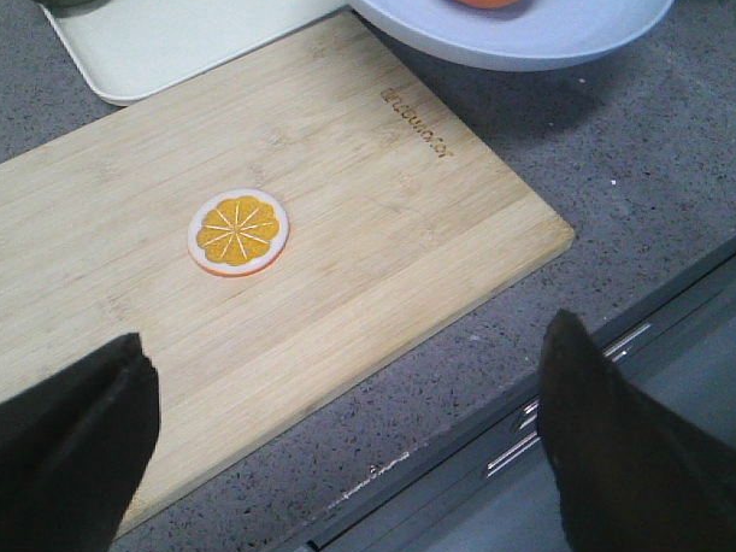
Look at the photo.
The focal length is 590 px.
Looking at point [504, 46] and point [172, 530], the one further back is point [504, 46].
The distance from the camera to point [374, 66] is 406 mm.
The distance separating point [560, 217] and point [504, 46] is roughly 108 mm.
Point [3, 499] lies at a distance from point [130, 82] of about 408 mm.
